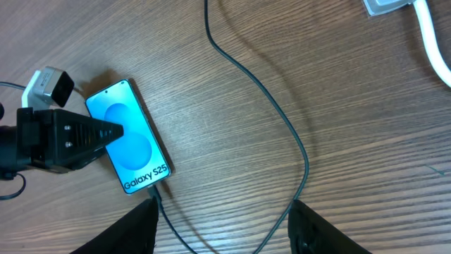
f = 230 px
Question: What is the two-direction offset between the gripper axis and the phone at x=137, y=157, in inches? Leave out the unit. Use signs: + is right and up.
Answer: (-4.6, -3.7)

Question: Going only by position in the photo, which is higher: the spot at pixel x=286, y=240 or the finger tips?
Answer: the finger tips

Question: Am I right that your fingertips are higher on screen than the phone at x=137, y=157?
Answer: no

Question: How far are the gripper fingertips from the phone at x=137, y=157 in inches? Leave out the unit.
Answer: 9.5

